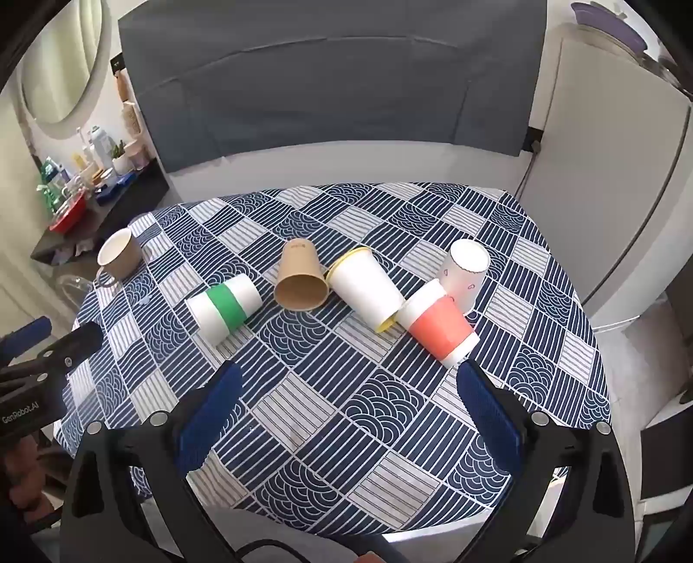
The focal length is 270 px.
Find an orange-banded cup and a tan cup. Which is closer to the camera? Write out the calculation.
Orange-banded cup: pixel (432, 317), depth ≈ 27.7 cm
Tan cup: pixel (302, 288), depth ≈ 35.6 cm
Depths: 27.7 < 35.6
Answer: orange-banded cup
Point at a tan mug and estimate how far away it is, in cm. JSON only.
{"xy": [119, 257], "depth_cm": 35.9}
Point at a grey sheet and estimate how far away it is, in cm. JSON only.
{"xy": [229, 77], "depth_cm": 46.5}
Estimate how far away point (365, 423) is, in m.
0.27
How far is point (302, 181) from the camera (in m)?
0.77
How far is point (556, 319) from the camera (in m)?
0.33
